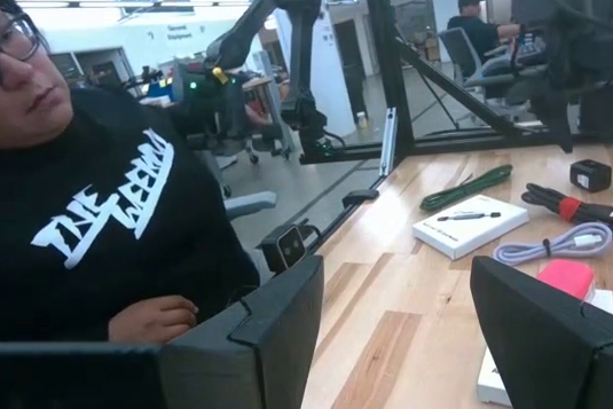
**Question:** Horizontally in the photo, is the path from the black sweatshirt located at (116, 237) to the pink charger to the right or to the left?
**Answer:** right

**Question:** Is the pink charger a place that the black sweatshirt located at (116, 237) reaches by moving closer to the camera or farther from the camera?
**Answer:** closer

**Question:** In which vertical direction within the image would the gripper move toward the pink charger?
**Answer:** down

